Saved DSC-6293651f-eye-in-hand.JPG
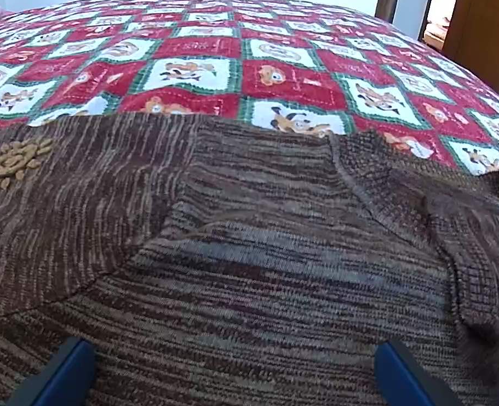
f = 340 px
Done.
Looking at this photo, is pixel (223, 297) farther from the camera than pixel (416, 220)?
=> No
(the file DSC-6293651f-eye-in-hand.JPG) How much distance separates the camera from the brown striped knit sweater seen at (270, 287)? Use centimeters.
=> That's 12.1 cm.
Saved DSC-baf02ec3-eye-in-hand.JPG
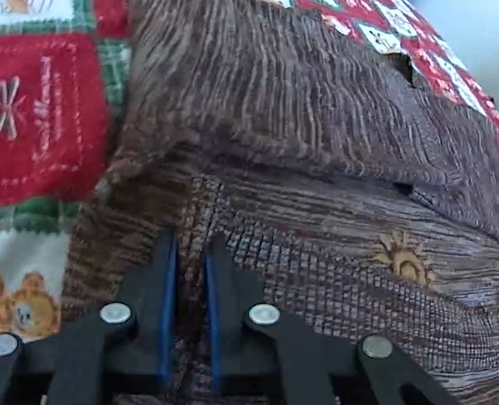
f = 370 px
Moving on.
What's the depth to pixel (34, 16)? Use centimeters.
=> 15.4 cm, roughly.
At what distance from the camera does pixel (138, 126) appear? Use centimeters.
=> Maybe 13.2 cm.
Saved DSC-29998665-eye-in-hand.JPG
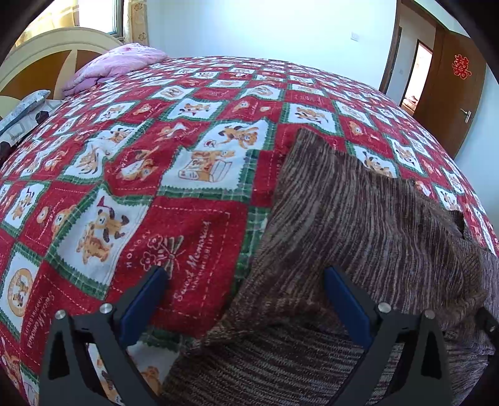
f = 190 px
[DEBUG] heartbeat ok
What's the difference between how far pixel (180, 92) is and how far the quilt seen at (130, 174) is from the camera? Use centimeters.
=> Roughly 17.0 cm.
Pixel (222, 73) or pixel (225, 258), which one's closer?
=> Pixel (225, 258).
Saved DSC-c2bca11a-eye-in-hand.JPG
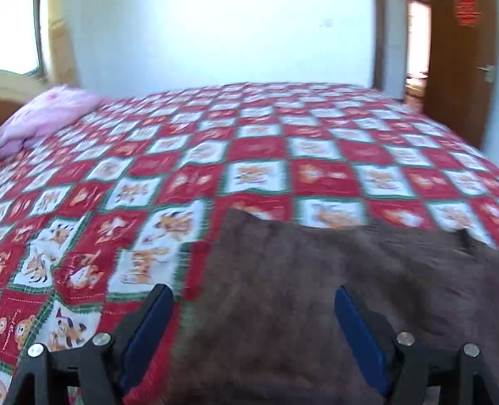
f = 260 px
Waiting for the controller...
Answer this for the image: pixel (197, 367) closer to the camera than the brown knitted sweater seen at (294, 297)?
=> Yes
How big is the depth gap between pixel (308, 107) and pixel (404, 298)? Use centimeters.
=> I'd say 54.5 cm.
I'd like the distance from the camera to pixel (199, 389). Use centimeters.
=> 12.6 cm or so.
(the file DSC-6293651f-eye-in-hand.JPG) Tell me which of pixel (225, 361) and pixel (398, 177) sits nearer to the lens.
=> The nearer one is pixel (225, 361).
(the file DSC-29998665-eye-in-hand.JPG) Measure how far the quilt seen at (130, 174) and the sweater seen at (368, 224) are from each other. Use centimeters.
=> They're about 22.0 cm apart.
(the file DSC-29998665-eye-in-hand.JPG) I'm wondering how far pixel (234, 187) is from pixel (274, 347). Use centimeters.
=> About 11.8 cm.
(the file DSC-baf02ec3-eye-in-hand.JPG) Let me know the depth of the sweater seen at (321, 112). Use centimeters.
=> 21.6 cm.
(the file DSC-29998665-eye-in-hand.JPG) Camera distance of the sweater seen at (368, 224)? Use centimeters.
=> 12.2 cm from the camera.
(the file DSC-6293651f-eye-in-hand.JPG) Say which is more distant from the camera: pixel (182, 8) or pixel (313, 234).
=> Pixel (182, 8) is further away.
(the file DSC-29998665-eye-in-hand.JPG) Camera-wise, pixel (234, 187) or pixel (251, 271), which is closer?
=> I'd say pixel (251, 271).
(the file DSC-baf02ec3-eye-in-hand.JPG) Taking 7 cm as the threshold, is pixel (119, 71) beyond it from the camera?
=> Yes
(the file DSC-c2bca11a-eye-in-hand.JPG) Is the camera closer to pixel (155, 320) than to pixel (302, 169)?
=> Yes
